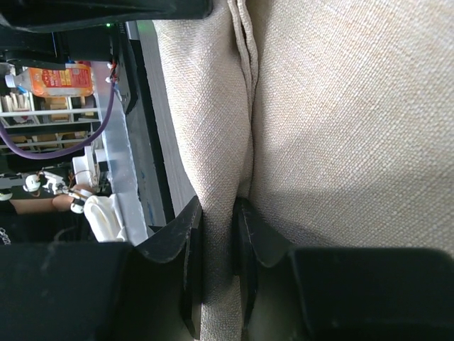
left/right distance from the fingertips to the napkin @ (341, 128)
A: left: 3.9 centimetres
B: right: 3.9 centimetres
B: right: 3.9 centimetres
